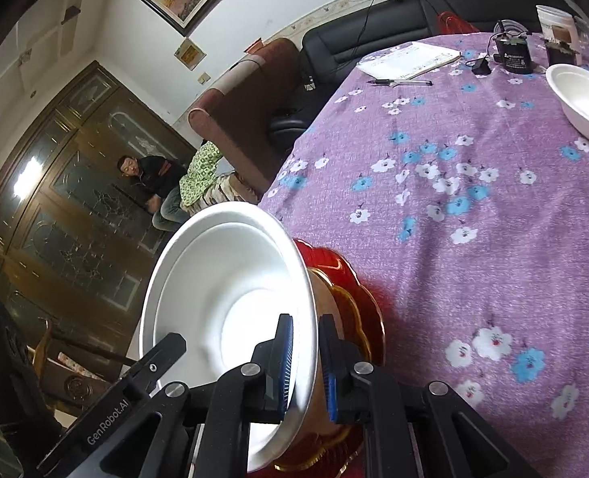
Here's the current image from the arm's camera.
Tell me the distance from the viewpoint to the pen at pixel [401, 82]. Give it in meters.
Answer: 0.328 m.
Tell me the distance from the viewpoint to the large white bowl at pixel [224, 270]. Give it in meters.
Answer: 0.173 m.
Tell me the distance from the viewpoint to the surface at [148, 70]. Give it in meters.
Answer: 1.973 m.
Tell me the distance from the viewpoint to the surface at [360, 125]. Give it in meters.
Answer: 0.316 m.
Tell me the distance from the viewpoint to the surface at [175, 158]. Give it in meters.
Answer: 2.840 m.
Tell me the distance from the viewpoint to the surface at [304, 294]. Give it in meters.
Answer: 0.092 m.
